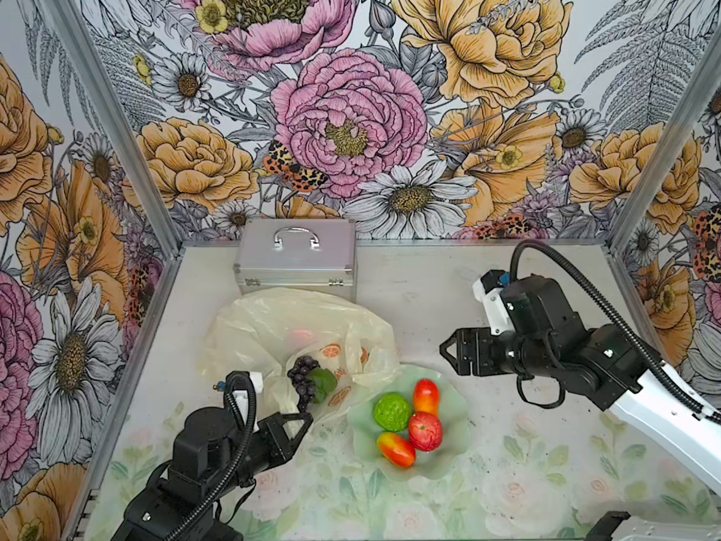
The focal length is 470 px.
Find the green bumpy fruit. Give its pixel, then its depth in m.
(391, 411), 0.873 m
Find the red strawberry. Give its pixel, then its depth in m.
(426, 432), 0.843 m
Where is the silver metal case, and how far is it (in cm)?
(272, 253), 101.6 cm
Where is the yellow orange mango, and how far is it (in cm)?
(396, 449), 83.9 cm
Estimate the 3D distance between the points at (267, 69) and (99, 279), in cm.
54.6
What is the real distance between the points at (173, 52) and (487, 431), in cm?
96.7
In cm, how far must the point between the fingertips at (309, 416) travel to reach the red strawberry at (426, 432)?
22.9
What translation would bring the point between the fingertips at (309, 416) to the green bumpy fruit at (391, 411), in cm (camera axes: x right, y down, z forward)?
13.4, 2.7, 13.3
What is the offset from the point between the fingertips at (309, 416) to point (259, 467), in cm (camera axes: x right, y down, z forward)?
-5.4, 3.9, -10.5
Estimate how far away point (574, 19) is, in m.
0.874
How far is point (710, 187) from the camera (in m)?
0.945
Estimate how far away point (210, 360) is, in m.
0.876
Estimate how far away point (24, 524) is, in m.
0.746
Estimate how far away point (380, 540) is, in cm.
78.8
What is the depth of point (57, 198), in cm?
83.0
